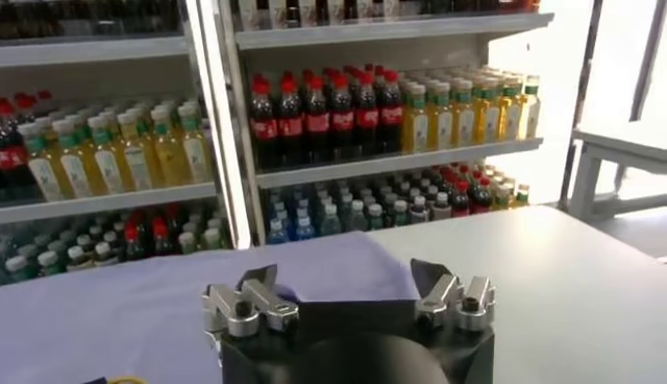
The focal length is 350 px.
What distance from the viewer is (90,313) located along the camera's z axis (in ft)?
1.14

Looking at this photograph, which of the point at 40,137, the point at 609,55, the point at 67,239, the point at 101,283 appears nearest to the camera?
the point at 101,283

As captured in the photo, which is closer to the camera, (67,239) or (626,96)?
(67,239)

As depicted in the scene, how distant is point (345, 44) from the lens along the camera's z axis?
1.19 metres

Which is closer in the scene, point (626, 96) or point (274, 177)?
point (274, 177)

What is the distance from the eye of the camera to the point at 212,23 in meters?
0.72

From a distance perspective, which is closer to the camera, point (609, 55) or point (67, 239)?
point (67, 239)

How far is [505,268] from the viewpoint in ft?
1.21

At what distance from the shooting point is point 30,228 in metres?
1.05

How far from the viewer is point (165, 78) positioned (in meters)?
1.14

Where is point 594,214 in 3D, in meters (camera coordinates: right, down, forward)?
(1.550, 0.110, 2.064)

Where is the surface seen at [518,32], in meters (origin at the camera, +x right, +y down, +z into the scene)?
(0.596, -0.536, 1.127)

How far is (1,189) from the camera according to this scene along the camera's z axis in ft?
2.79

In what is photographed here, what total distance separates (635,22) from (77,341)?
2.35 meters

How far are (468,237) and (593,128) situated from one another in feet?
2.37

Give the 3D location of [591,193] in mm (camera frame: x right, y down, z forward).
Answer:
(705, -7, 950)

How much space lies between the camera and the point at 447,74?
1.14 meters

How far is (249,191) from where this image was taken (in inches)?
35.99

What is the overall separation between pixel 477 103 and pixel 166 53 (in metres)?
0.84

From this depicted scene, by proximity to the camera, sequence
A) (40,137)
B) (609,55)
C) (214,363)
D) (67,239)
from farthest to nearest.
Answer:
(609,55)
(67,239)
(40,137)
(214,363)

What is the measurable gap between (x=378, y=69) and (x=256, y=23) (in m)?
0.39

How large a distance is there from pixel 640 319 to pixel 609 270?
0.07 metres

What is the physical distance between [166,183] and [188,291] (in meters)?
0.65
